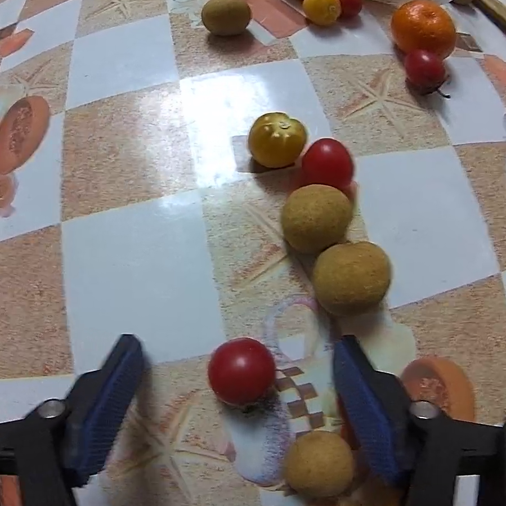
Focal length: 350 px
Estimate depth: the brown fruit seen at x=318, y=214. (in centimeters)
The camera is 11.6 cm from the brown fruit seen at x=318, y=214.
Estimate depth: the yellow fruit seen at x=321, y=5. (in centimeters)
The camera is 15.5 cm from the yellow fruit seen at x=321, y=5.
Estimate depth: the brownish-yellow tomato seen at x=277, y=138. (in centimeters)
The camera is 12.7 cm from the brownish-yellow tomato seen at x=277, y=138.
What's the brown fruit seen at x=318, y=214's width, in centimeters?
Around 2.5 cm, I'd say.
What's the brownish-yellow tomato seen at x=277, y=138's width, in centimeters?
That'd be about 2.2 cm.
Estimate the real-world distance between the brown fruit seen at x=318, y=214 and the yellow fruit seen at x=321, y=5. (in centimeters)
They're about 13.1 cm apart.
